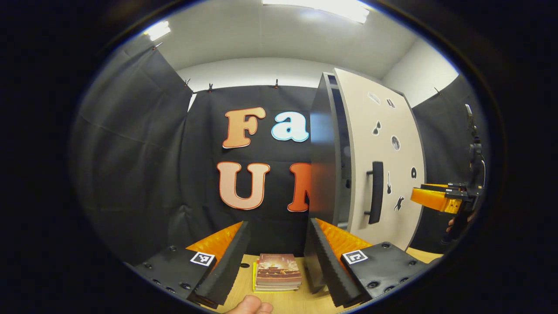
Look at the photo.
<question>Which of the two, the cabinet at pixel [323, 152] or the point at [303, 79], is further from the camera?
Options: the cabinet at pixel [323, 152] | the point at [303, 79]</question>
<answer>the point at [303, 79]</answer>
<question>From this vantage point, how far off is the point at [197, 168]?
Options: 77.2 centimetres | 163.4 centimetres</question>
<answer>77.2 centimetres</answer>
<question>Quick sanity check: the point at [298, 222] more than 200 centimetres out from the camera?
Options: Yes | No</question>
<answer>No</answer>
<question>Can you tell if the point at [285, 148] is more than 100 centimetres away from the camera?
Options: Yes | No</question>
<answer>No</answer>
